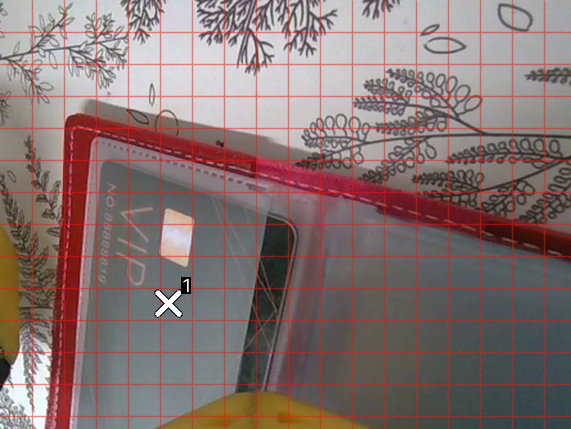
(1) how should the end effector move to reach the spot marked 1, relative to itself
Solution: 2.0 cm to the left, 0.5 cm up, 3.0 cm forward
